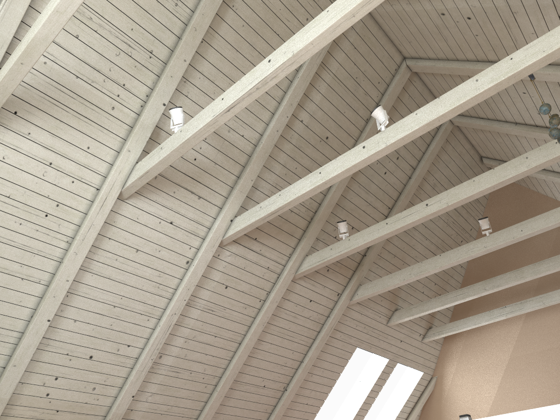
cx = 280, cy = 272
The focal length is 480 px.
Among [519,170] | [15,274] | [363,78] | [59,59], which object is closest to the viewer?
[59,59]

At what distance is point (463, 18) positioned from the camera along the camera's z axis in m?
2.20

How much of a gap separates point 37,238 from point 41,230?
0.04 meters

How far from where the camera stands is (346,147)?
2833mm

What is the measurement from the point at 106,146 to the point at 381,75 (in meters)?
1.62

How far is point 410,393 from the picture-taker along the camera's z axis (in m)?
4.48

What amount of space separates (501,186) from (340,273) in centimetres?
123

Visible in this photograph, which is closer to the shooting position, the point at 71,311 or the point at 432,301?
the point at 71,311

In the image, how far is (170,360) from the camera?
2711 mm

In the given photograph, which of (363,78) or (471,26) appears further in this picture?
(363,78)

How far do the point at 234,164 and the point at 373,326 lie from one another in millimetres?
1857

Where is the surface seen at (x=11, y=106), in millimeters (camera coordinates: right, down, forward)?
(-1009, -624, 1805)

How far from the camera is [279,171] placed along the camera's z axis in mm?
2629

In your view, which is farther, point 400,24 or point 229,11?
point 400,24

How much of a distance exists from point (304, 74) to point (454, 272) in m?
2.36

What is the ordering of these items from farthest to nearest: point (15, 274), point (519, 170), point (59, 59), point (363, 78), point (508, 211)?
point (508, 211) > point (363, 78) > point (519, 170) > point (15, 274) > point (59, 59)

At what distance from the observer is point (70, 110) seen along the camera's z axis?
192 centimetres

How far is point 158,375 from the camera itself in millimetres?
2705

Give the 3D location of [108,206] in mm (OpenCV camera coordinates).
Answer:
(-757, -292, 2123)

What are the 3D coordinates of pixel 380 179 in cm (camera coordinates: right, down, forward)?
(65, -60, 311)

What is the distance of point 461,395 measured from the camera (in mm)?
4496

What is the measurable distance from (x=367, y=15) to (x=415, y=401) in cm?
340

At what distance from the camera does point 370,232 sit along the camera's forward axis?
2663 millimetres
